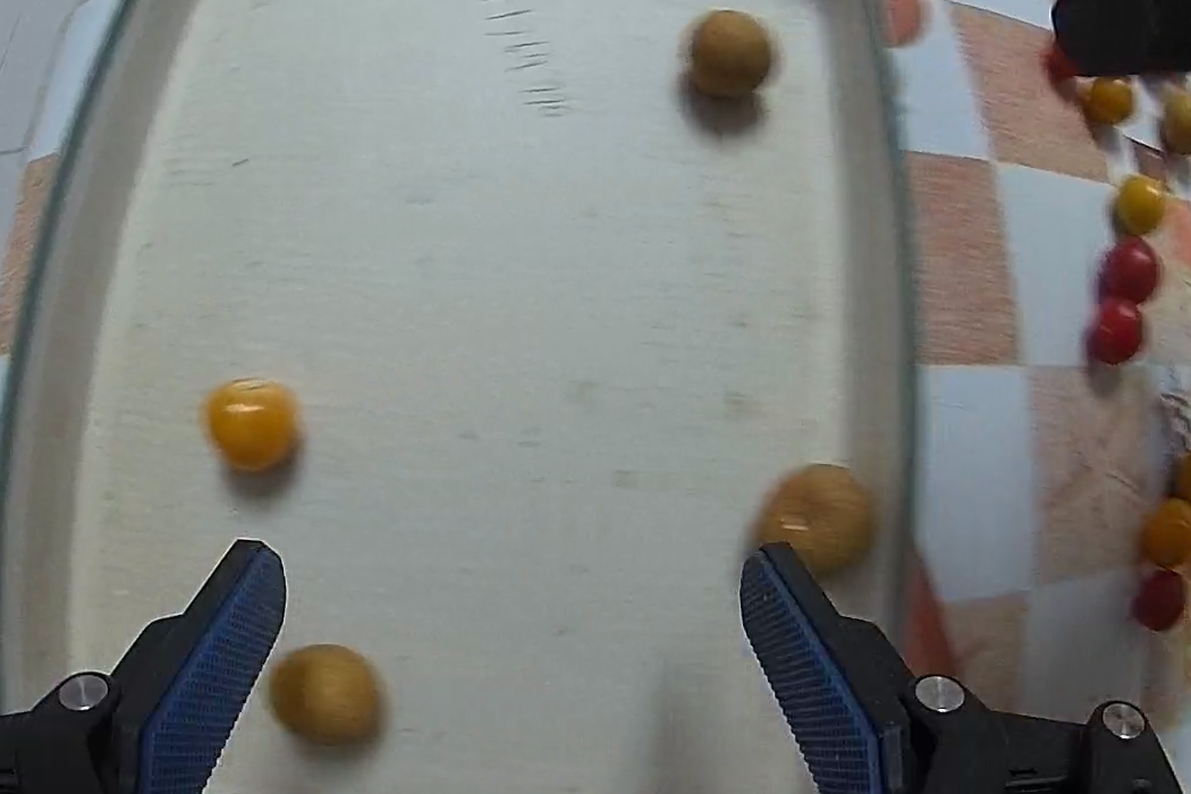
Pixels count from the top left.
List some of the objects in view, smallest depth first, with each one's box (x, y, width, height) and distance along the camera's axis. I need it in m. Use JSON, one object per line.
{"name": "brown round fruit", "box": [268, 644, 115, 101], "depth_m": 0.131}
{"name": "brown round fruit", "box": [759, 464, 117, 110], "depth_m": 0.137}
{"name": "orange cherry tomato", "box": [202, 379, 96, 94], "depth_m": 0.147}
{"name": "brown round fruit", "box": [689, 10, 85, 89], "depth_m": 0.159}

